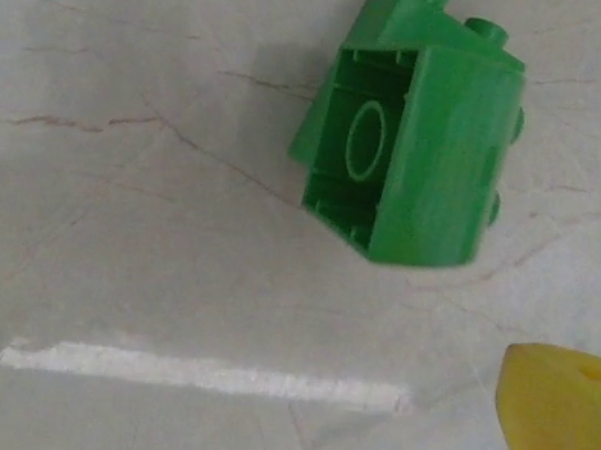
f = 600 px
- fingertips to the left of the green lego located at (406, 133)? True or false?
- True
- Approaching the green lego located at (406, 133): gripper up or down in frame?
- Up
